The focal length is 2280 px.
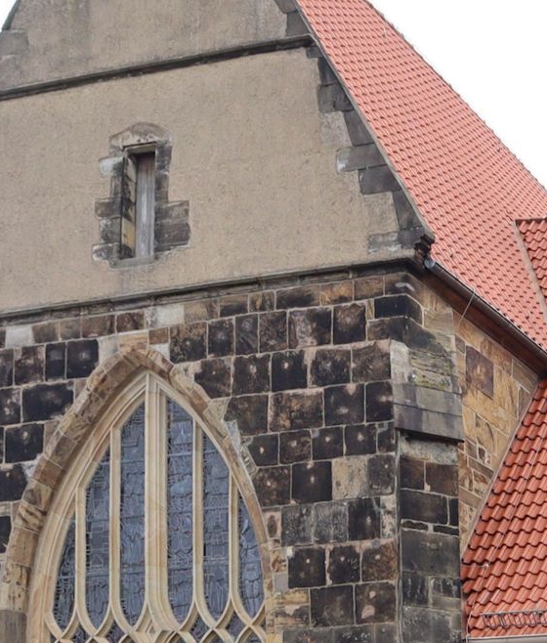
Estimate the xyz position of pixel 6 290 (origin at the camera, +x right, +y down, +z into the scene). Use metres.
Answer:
(-2.97, -0.34, 25.52)

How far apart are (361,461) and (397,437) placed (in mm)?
447

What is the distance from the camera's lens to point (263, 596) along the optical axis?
77.5ft

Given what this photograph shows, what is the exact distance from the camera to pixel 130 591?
2448 cm

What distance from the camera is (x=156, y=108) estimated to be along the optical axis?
999 inches

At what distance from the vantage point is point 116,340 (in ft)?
81.4

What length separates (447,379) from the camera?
2365cm

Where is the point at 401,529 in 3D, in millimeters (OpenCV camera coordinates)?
(1289, 2083, 22775)

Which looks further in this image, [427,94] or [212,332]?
[427,94]

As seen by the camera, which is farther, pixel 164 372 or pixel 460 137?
pixel 460 137

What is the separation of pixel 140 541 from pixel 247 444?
1.73 meters

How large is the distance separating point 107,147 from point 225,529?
4561 millimetres

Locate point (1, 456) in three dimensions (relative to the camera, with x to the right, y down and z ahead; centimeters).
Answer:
(-299, 149, 2504)

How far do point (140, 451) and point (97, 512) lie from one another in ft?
2.66

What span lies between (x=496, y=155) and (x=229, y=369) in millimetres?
9704

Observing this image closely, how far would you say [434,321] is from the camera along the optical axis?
23.9 m

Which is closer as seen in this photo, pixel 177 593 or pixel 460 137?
pixel 177 593

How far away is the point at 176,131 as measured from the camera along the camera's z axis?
2520cm

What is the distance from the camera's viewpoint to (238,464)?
23913 mm

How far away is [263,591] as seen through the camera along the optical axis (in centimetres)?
2365

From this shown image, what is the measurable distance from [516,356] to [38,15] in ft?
22.1
